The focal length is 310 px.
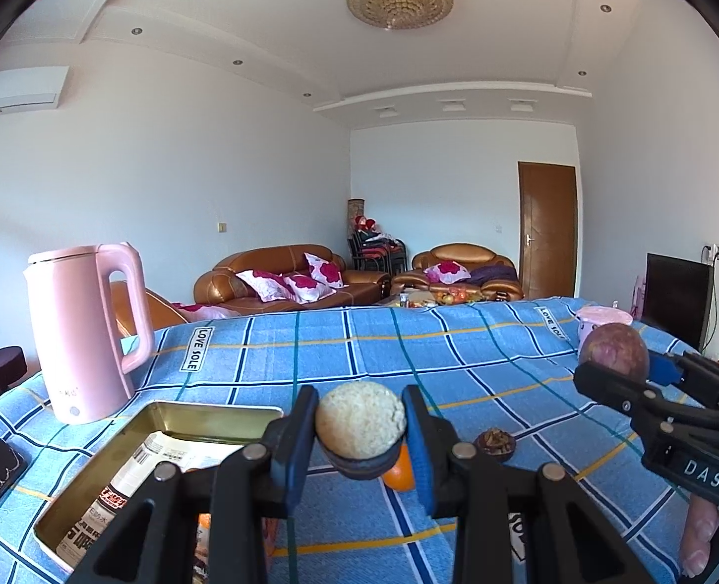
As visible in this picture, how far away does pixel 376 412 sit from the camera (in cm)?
10.1

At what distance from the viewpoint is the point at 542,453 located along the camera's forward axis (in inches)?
8.31

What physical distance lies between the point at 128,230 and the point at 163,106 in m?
1.12

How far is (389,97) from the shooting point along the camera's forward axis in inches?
132.87

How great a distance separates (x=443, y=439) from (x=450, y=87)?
403.8 cm

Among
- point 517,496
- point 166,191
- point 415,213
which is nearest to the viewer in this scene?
point 517,496

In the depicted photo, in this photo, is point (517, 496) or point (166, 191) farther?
point (166, 191)

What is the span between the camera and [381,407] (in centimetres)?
10.2

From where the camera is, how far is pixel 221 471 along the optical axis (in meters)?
0.06

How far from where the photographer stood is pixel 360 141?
452.2cm

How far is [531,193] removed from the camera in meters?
3.65

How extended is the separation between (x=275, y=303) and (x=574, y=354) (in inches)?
78.85

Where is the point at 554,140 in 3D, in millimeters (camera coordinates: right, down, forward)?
(2801, -2276, 3326)

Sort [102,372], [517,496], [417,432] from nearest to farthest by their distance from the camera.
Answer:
[517,496]
[417,432]
[102,372]

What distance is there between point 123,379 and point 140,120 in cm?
250.1

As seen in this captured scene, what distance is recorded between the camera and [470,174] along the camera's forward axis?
12.936ft

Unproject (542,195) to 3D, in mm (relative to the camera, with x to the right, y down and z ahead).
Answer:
(2580, -1428, 3584)

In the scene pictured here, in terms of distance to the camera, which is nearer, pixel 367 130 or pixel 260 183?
pixel 260 183

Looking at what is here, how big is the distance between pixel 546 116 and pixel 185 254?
15.630ft

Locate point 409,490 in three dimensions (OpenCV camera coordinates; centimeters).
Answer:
(3.8, 14.8, 19.1)

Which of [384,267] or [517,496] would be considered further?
[384,267]

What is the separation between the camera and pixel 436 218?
13.881 ft

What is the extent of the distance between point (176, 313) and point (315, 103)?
3648mm
